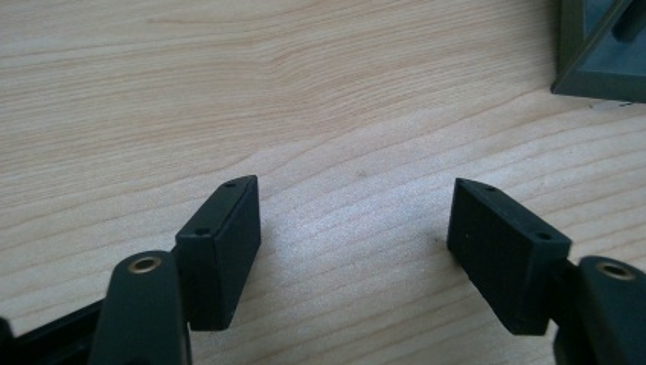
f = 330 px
how far away is the basket @ (x=602, y=52) from the camera in this shot
A) 13.4 centimetres B) 38.5 centimetres C) 7.9 centimetres D) 22.7 centimetres

A)

Say how far the basket @ (x=602, y=52) is from the spot at (x=23, y=63).
A) 44.5 centimetres B) 25.0 centimetres

B)

distance from camera to the spot at (x=23, y=63)?
A) 8.3 centimetres B) 4.6 centimetres C) 2.6 centimetres D) 14.9 centimetres

D)

